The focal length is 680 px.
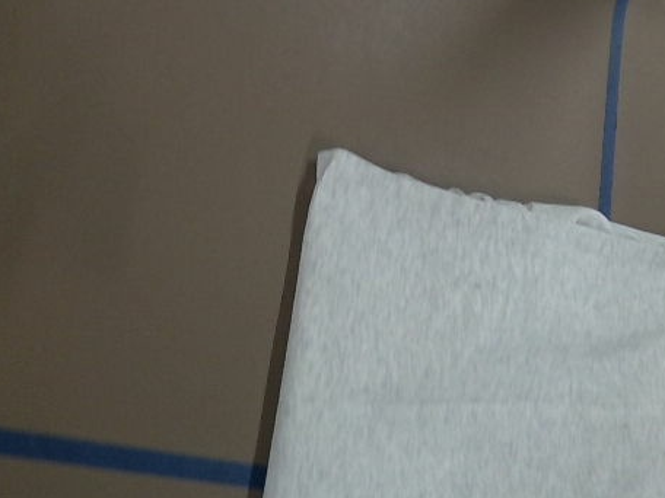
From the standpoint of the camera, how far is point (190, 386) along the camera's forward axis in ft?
0.954

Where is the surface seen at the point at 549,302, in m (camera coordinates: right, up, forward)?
(0.121, -0.030, 0.377)

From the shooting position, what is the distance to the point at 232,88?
0.315 m

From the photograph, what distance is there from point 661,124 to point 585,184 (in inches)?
3.37

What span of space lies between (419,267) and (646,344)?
6.50 inches

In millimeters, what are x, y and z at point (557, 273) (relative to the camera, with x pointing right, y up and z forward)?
(128, -14, 381)

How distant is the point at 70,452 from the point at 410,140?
0.698 ft

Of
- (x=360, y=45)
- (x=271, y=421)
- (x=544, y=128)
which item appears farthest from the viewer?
(x=544, y=128)

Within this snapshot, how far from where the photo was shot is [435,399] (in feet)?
1.107

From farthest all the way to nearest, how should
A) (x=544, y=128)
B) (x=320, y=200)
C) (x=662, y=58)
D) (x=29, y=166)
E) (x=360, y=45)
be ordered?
1. (x=662, y=58)
2. (x=544, y=128)
3. (x=360, y=45)
4. (x=320, y=200)
5. (x=29, y=166)

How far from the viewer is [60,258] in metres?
0.276

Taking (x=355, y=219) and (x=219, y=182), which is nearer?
(x=219, y=182)

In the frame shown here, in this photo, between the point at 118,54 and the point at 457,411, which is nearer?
the point at 118,54

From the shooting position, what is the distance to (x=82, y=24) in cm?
29.0

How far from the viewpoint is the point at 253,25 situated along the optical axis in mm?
323

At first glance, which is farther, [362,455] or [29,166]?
[362,455]

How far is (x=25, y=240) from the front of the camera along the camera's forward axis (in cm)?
27.1

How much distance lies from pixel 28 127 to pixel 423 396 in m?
0.215

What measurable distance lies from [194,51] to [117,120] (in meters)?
0.049

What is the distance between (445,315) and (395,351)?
35 millimetres

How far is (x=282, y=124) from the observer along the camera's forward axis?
12.70 inches

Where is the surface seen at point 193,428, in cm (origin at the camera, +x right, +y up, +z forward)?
(-5.8, -7.5, 28.9)

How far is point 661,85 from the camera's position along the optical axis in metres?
0.441
